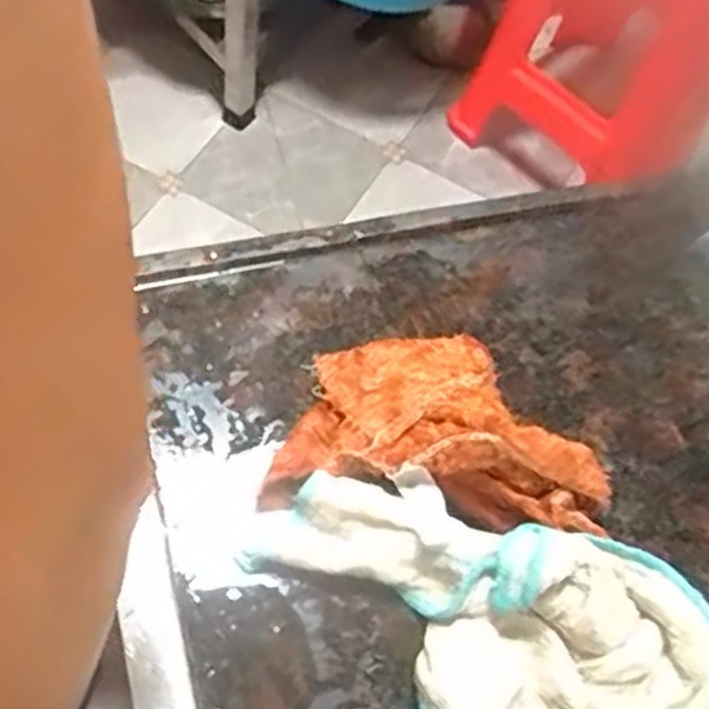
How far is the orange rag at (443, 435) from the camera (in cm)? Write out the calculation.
Opposite edges: (275, 453), (612, 493)
Real span: about 14.8 cm
Apparent span = sqrt((612 - 275)^2 + (493 - 453)^2) = 339 px
Focal length: about 860 px
Distance = focal length * real span / apparent span = 860 * 14.8 / 339 = 37.5 cm
